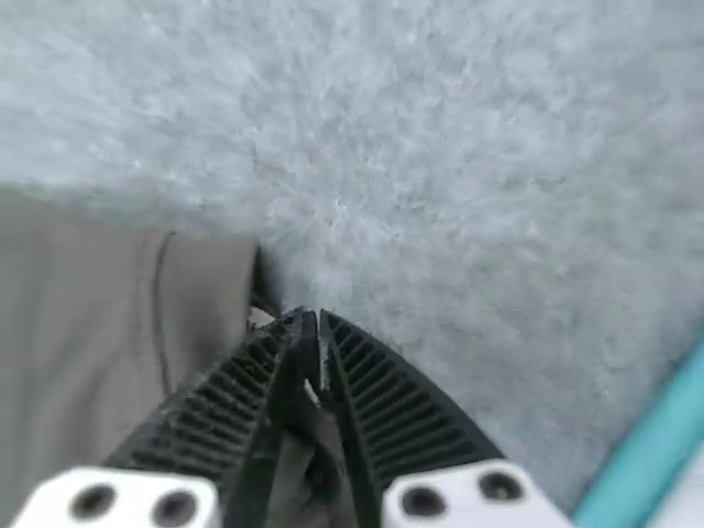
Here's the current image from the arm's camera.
Q1. Depth to the surface at 400,94, please.
A1. around 4.8 inches

Q2. depth of the surface at 557,36 relative to the surface at 468,437, how much more
A2. around 1.2 inches

Q3. How far back from the lens is the surface at 536,41?
A3. around 4.7 inches

Q4. Camera distance of the surface at 295,209?
A4. around 5.1 inches

Q5. What's the z-distance of the surface at 450,298 from the camera?
A5. around 5.3 inches

Q6. Check: the surface at 561,293 nearer than 2 inches to camera? True or false?
A6. false

